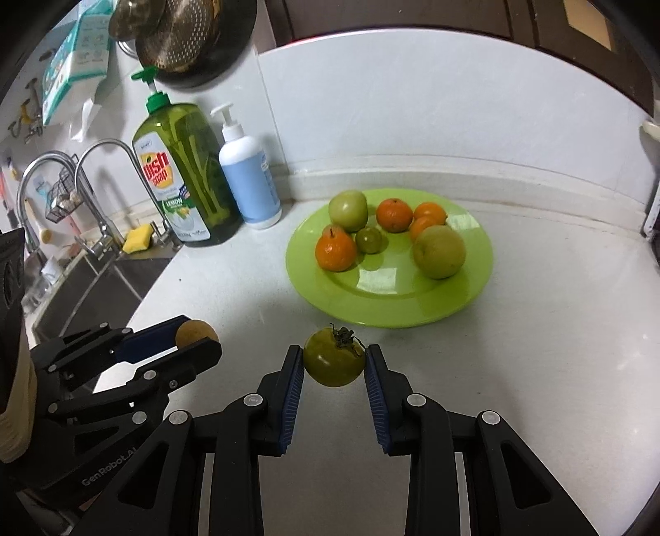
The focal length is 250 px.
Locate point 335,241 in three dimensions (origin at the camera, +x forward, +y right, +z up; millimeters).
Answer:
(242, 2, 40)

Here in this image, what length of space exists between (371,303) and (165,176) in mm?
304

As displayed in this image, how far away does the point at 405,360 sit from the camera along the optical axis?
18.8 cm

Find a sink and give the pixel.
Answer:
(95, 284)

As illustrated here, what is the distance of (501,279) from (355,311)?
6.20 inches

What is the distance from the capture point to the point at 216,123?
1.033ft

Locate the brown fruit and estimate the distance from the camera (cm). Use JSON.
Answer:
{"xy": [193, 332], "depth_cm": 13.4}

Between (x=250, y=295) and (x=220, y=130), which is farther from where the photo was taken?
(x=220, y=130)

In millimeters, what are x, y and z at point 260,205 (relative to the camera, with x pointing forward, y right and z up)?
(325, -99, 107)

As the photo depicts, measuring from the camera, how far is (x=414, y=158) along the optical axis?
12.37 inches

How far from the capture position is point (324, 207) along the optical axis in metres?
0.327

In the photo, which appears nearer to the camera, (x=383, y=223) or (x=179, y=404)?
(x=179, y=404)

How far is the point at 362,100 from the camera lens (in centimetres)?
26.9

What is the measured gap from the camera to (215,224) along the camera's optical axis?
0.332m

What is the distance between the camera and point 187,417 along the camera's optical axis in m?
0.065

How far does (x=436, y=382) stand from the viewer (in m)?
0.170

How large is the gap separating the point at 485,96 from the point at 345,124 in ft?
0.653

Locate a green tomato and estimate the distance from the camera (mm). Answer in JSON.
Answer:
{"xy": [333, 358], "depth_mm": 110}

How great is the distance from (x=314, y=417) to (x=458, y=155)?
14.11 inches

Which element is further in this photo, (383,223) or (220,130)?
(220,130)
